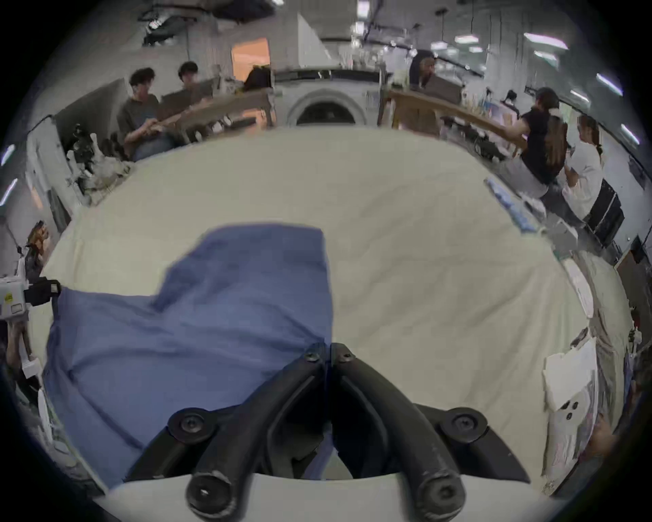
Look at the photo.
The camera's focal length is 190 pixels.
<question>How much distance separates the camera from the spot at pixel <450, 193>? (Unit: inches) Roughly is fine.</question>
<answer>Somewhere near 13 in.</answer>
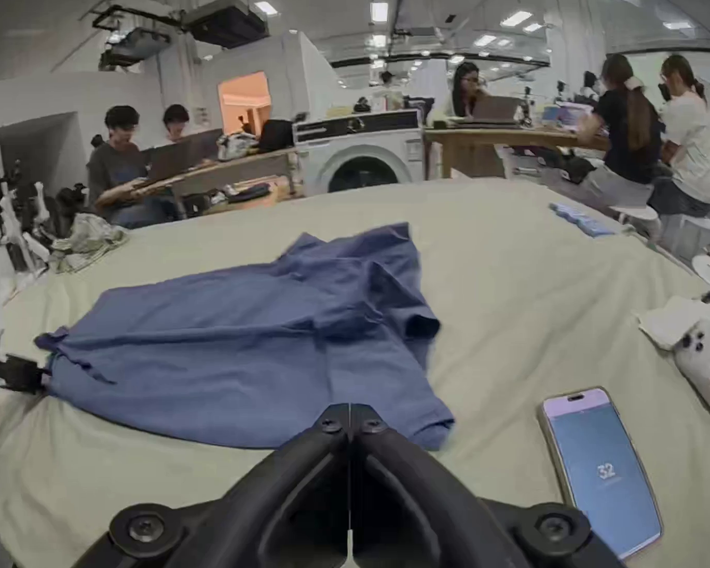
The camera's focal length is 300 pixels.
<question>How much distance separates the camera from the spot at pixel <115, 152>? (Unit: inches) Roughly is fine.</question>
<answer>Somewhere near 54 in.</answer>
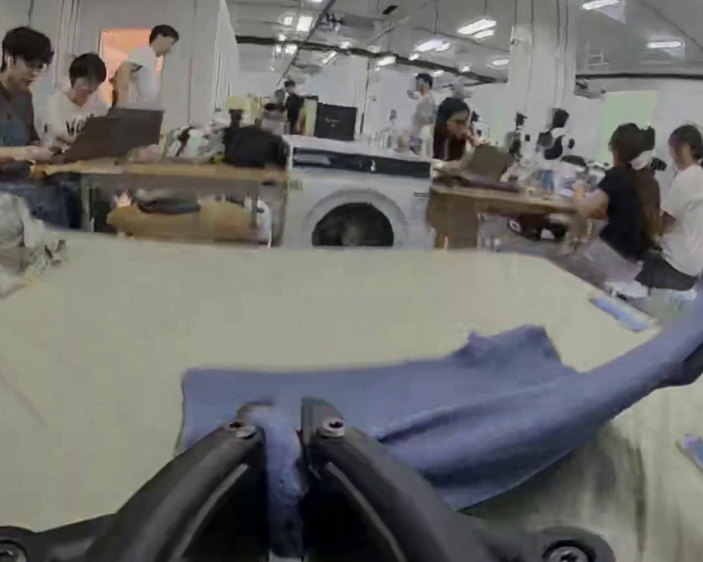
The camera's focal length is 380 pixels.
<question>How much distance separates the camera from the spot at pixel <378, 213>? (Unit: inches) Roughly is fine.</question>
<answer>Somewhere near 62 in.</answer>
